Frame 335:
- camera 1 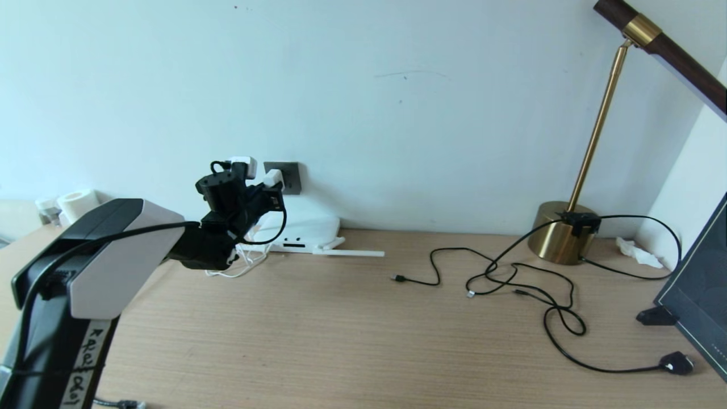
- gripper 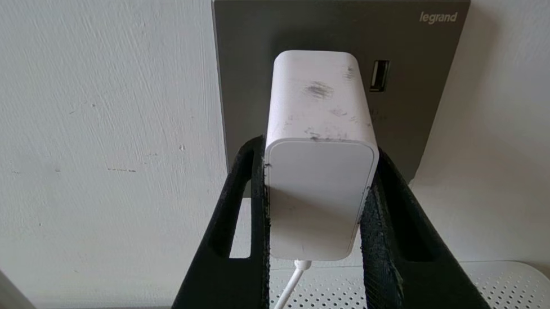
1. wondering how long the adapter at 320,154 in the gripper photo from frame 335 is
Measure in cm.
Roughly 7.0 cm.
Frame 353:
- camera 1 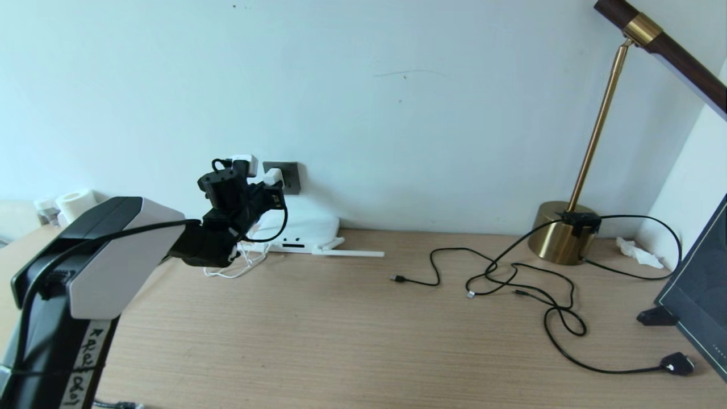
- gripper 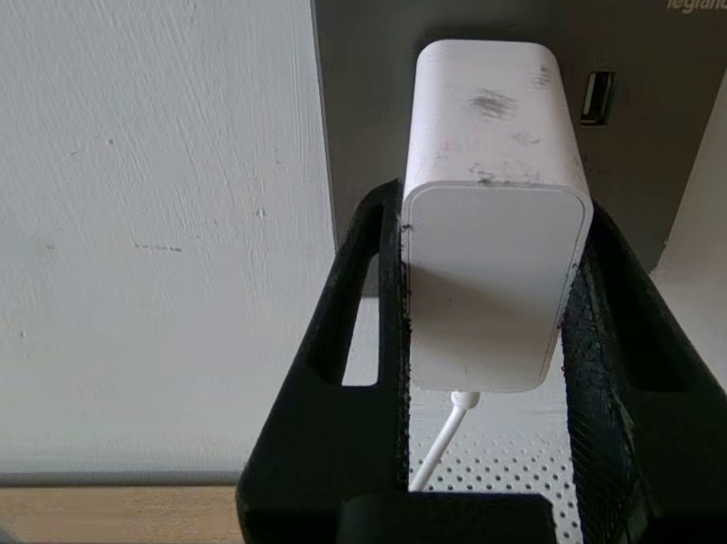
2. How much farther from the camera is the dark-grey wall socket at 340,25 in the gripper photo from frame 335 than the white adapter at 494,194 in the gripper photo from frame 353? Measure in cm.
3.2 cm.
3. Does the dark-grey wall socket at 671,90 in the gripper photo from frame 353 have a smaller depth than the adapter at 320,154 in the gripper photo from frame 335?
No.
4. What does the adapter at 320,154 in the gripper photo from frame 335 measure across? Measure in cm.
Roughly 2.9 cm.
